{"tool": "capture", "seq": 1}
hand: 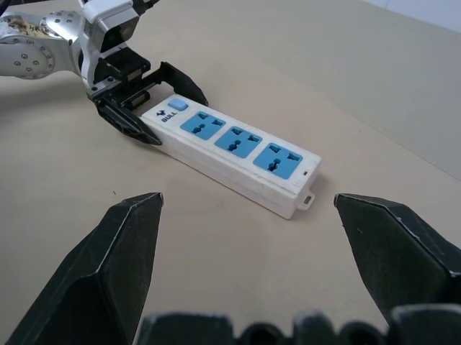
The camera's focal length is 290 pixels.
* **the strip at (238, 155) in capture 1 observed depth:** 9.9in
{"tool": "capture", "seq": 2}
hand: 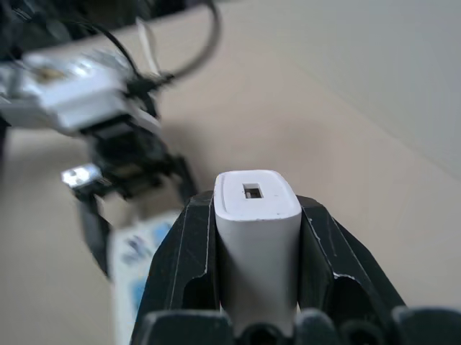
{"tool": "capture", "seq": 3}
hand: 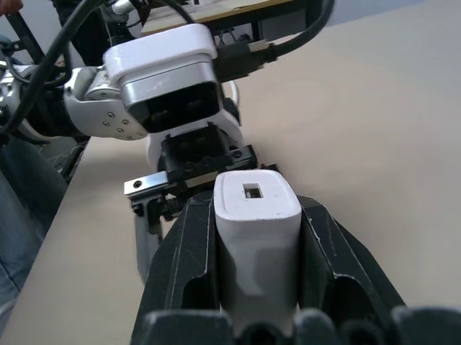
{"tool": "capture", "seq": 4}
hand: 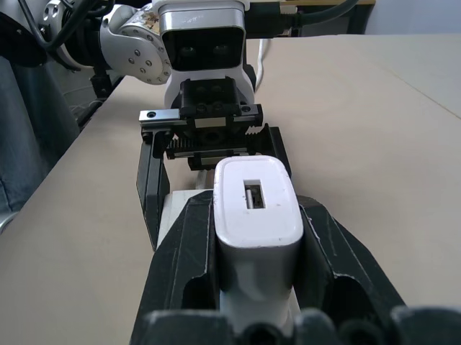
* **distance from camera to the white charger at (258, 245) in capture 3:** 2.7in
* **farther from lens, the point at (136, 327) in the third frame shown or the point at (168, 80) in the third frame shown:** The point at (168, 80) in the third frame shown
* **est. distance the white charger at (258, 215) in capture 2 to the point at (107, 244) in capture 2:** 6.7in
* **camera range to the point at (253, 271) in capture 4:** 2.9in
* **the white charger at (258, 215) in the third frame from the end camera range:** 2.7in
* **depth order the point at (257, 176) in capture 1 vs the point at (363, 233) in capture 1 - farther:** The point at (257, 176) in capture 1
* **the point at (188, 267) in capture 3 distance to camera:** 2.3in
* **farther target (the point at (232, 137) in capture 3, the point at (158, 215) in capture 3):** The point at (232, 137) in capture 3
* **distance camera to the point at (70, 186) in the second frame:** 8.8in
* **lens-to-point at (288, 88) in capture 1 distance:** 15.2in
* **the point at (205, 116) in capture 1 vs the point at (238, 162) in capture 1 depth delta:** 1.7in
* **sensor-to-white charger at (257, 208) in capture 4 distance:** 3.0in
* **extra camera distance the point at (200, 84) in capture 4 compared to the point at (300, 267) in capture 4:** 3.9in
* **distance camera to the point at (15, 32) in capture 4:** 9.9in
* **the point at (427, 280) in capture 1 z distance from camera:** 2.4in
